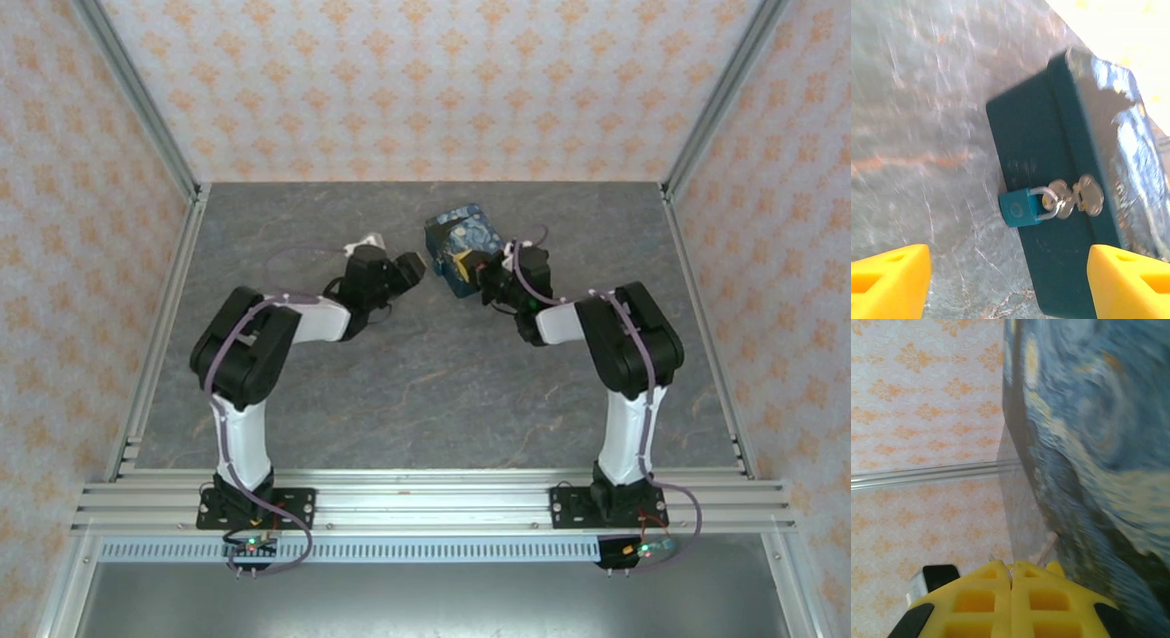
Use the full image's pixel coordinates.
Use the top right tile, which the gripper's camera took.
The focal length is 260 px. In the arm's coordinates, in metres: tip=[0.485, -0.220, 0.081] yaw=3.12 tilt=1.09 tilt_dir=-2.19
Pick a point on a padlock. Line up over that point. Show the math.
Padlock: at (1019, 206)
Spot straight below the gripper: (920, 258)
Error right in the picture: about 0.056 m
Error up in the picture: about 0.032 m
Picture right, in the arm's axes = (cos(yaw), sin(yaw)) = (cos(3.12), sin(3.12)) = (-1.000, 0.022)
Picture up, in the arm's axes = (-sin(yaw), cos(yaw)) = (-0.022, -1.000)
Move = error right * picture right + error up * picture up = 0.056 * (-1.000, 0.022) + 0.032 * (-0.022, -1.000) = (-0.057, -0.031) m
Target = tip + move = (0.485, -0.220) + (-0.057, -0.031) = (0.428, -0.251) m
Length of the move = sqrt((-0.057)^2 + (-0.031)^2) = 0.065 m
Lined up before the move (within 0.02 m)? 0.065 >= 0.02, so no
